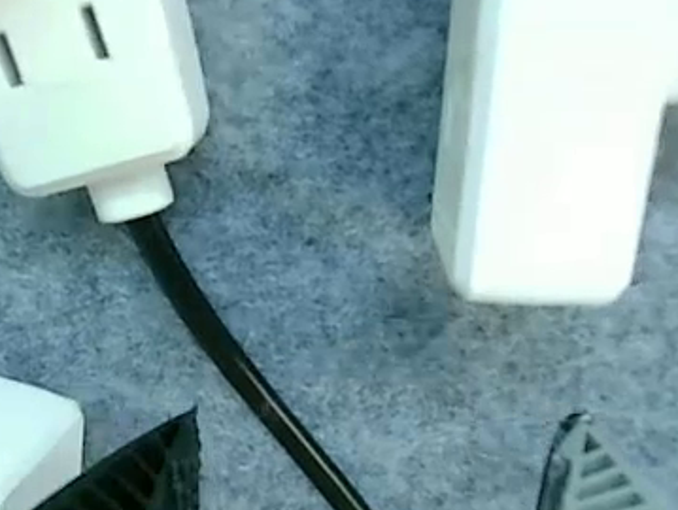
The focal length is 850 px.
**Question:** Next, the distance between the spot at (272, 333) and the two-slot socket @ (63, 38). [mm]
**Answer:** 57 millimetres.

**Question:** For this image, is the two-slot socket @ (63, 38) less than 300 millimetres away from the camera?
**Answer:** Yes.

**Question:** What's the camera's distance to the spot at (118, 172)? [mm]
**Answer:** 112 millimetres.

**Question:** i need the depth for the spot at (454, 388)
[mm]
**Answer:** 141 millimetres.

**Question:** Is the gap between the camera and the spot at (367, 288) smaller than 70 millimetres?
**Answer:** No.

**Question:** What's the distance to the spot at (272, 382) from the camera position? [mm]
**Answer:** 141 millimetres.

